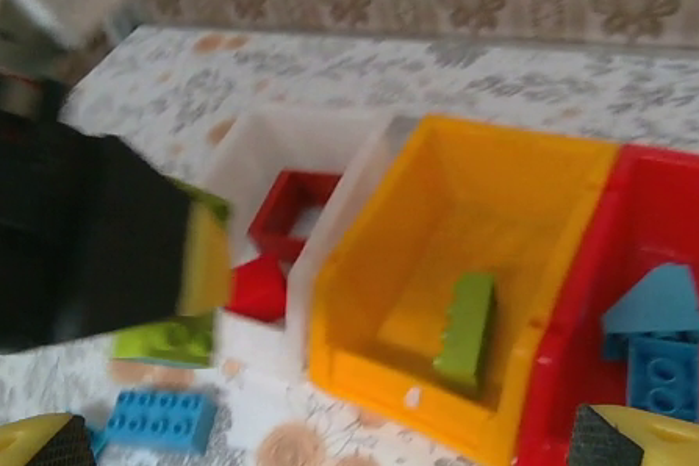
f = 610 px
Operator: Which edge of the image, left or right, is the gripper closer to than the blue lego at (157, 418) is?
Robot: right
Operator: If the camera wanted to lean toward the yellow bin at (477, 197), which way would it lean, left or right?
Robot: right
